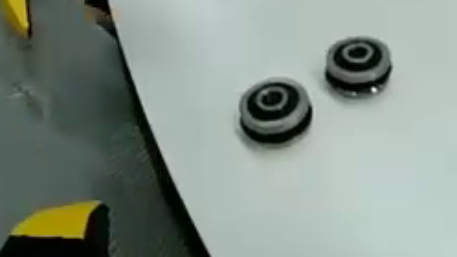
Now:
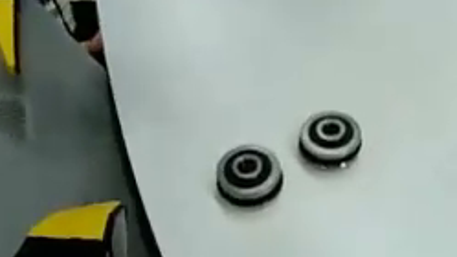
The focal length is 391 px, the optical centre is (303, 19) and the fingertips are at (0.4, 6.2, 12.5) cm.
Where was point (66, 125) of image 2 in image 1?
[81, 94]
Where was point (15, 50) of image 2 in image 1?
[27, 12]
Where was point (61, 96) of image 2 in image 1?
[75, 68]
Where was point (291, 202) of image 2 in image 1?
[321, 134]
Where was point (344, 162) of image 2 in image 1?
[374, 86]
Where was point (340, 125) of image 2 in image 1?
[367, 48]
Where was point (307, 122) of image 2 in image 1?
[332, 48]
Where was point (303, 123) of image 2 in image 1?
[328, 50]
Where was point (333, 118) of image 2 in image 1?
[358, 42]
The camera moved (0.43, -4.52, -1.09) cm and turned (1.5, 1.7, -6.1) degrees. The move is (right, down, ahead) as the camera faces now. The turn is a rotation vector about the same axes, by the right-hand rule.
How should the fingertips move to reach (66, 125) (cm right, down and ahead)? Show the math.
Match in image 1: (81, 94)
Lens distortion: too large to triangulate
Depth ≈ 25.7 cm
Right of the camera ≈ -18.5 cm
Down from the camera ≈ 8.3 cm
Offset = (right, down, depth) - fingertips = (-18.5, 8.3, 25.7) - (0.4, 6.2, 12.5) = (-18.9, 2.1, 13.2) cm
Between the fingers? no
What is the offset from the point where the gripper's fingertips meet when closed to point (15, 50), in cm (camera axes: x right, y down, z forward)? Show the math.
Match in image 1: (27, 12)
Lens distortion: too large to triangulate
Depth ≈ 19.9 cm
Right of the camera ≈ -18.3 cm
Down from the camera ≈ 2.0 cm
Offset = (right, down, depth) - fingertips = (-18.3, 2.0, 19.9) - (0.4, 6.2, 12.5) = (-18.7, -4.2, 7.4) cm
Between the fingers? no
